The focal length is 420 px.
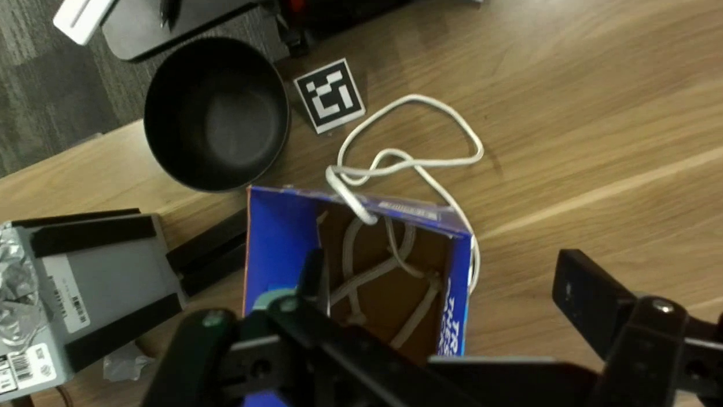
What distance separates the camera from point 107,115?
132.2 centimetres

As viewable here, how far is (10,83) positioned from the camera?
4.471 ft

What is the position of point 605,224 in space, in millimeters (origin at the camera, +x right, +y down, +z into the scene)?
(286, 24, 497)

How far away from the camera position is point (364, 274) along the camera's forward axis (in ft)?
1.706

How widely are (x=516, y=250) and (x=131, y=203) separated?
50.1cm

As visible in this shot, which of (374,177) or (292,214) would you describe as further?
(374,177)

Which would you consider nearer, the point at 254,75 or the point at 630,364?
the point at 630,364

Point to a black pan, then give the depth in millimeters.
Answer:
(219, 116), 539 millimeters

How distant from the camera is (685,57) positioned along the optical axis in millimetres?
474

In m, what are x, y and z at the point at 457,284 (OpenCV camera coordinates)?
(0.076, 0.064, 0.334)

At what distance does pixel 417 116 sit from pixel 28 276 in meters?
0.417

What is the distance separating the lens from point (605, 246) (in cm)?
49.9

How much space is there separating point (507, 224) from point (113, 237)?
45.0 centimetres

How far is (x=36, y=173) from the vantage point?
58.2 cm

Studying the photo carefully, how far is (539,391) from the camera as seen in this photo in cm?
8.6

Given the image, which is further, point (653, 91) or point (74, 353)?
point (653, 91)

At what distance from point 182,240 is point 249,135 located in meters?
0.166

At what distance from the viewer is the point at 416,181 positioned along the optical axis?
1.712 ft
